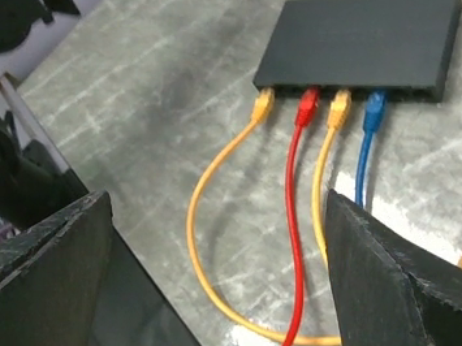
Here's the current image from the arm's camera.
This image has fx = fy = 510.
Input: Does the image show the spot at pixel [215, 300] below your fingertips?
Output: yes
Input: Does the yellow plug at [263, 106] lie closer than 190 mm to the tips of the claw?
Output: no
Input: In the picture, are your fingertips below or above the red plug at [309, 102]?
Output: below
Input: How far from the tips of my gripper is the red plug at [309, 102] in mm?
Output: 288 mm
